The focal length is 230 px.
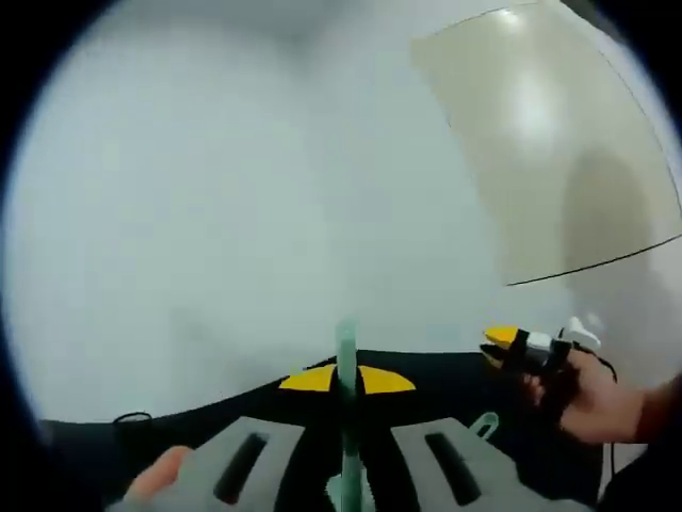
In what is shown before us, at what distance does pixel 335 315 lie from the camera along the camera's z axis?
0.742 metres

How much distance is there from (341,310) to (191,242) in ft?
1.718

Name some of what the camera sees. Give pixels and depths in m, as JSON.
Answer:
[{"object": "broom handle", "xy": [346, 363], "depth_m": 0.102}, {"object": "black table", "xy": [448, 380], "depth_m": 0.370}, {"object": "dustpan handle", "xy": [484, 426], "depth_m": 0.170}]

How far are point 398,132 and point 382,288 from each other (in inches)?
17.67

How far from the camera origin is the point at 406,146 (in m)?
0.530

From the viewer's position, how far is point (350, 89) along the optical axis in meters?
0.630

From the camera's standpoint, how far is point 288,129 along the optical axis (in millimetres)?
742

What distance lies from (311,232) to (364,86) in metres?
0.542

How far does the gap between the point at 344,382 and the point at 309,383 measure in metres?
0.021

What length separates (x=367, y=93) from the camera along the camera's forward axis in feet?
1.921

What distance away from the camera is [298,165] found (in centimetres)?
75.1

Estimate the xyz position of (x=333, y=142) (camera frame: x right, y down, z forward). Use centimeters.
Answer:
(-5.2, -42.7, 71.7)

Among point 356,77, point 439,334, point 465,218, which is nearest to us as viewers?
point 465,218

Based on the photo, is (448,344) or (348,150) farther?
(348,150)

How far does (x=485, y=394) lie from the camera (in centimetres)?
27.5

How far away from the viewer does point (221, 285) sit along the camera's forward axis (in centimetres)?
51.6

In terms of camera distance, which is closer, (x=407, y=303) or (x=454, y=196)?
(x=454, y=196)

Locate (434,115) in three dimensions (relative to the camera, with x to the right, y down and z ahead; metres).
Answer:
(0.221, -0.376, 0.454)
